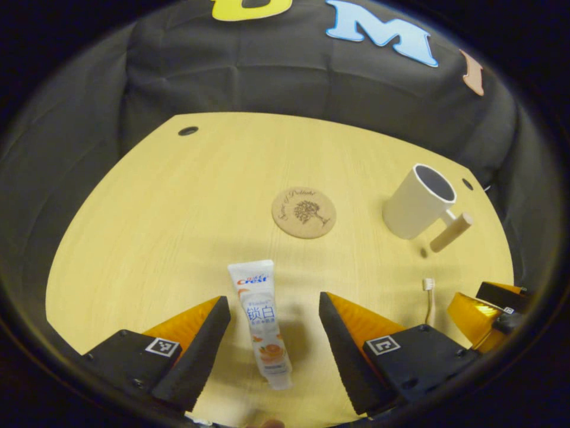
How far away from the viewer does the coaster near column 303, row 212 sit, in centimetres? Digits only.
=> 27.7
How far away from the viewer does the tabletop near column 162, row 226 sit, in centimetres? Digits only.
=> 24.2
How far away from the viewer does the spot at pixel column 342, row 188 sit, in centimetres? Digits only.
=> 33.3
